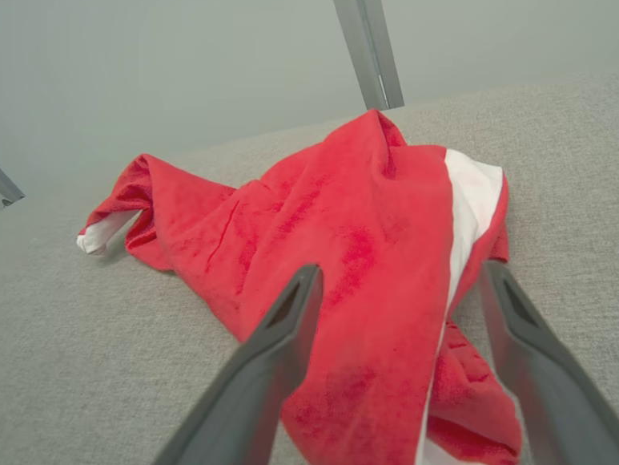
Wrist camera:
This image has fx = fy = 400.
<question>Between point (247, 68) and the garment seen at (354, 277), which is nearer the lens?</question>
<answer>the garment seen at (354, 277)</answer>
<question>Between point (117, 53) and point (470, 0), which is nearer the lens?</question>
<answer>point (470, 0)</answer>
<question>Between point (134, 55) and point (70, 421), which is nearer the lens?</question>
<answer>point (70, 421)</answer>
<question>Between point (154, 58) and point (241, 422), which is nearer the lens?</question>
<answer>point (241, 422)</answer>
